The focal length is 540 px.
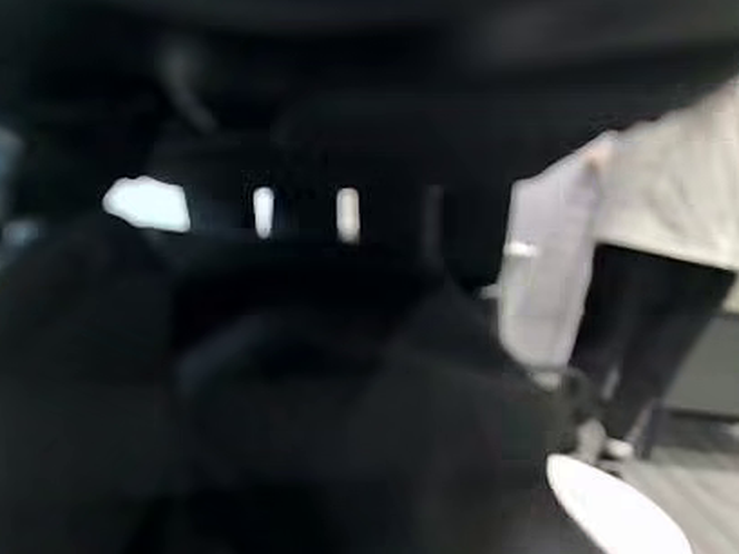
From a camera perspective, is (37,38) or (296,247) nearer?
(37,38)

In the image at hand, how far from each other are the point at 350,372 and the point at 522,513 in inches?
1.24

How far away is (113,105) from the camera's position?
0.218 feet

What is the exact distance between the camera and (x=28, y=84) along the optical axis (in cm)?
6.5

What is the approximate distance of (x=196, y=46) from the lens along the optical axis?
57 millimetres

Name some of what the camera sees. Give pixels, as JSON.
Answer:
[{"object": "person", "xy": [678, 268]}]

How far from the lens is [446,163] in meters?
0.07

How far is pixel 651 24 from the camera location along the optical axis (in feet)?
0.18

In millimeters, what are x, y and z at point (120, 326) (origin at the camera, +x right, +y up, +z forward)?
(-29, -6, 65)

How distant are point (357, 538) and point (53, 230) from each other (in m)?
0.05

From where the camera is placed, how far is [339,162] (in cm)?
7.6

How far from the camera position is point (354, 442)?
73 mm

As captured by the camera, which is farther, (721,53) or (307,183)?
(307,183)

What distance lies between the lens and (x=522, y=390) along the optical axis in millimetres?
79

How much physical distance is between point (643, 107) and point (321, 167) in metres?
0.04

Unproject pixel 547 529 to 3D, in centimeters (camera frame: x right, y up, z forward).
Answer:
(2.5, -3.6, 7.5)

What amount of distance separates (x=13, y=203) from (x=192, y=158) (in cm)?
2.4
